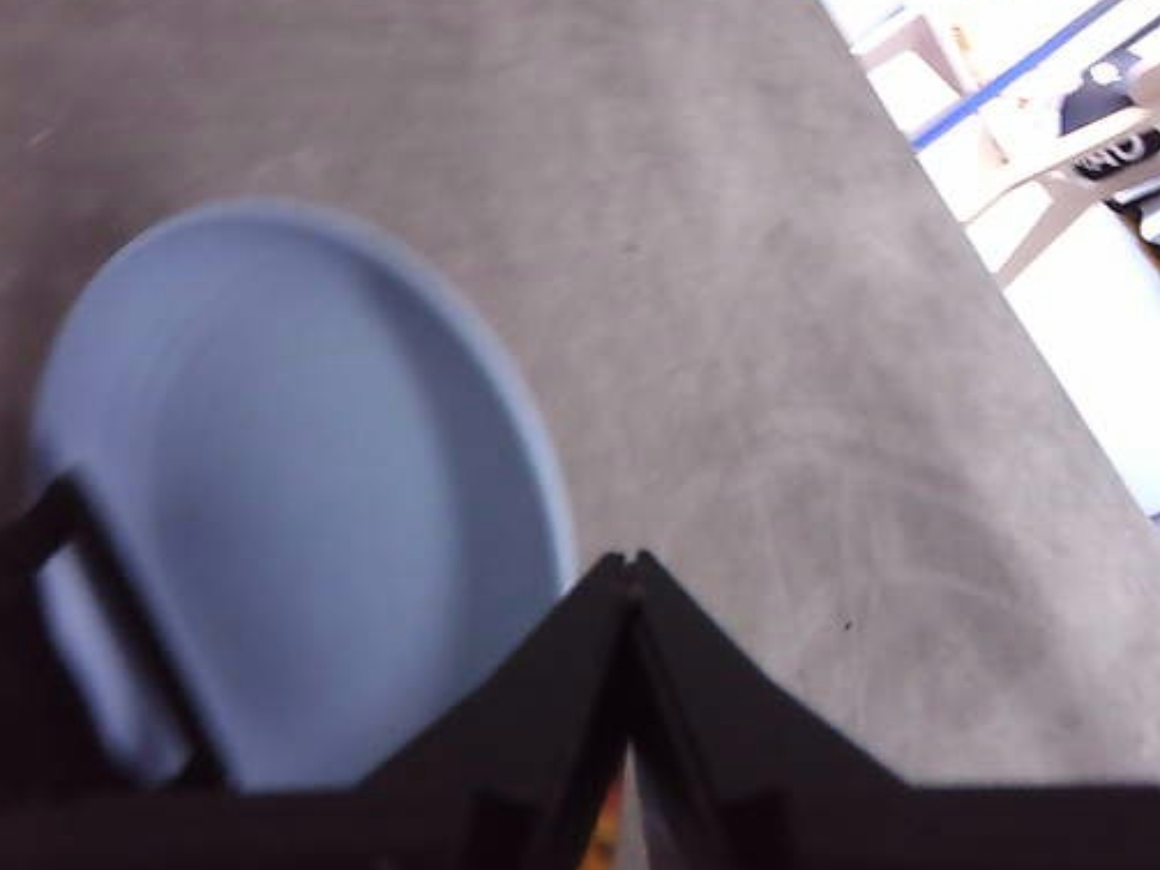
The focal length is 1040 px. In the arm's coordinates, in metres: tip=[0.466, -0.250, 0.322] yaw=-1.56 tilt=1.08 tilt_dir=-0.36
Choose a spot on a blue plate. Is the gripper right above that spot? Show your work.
Blue plate: at (310, 448)
Spot straight below the gripper: below the picture
Gap right in the picture ≈ 0.009 m
Gap up in the picture ≈ 0.128 m
Picture right, in the arm's axes = (cos(yaw), sin(yaw)) = (cos(-1.56), sin(-1.56)) = (0.011, -1.000)
Picture up, in the arm's axes = (-sin(yaw), cos(yaw)) = (1.000, 0.011)
Move = gap right * picture right + gap up * picture up = 0.009 * (0.011, -1.000) + 0.128 * (1.000, 0.011) = (0.128, -0.008) m
Goal = tip + move = (0.466, -0.250) + (0.128, -0.008) = (0.594, -0.258) m
Length of the move = sqrt(0.128^2 + (-0.008)^2) = 0.128 m
Lined up (within 0.02 m)? 0.128 >= 0.02, so no
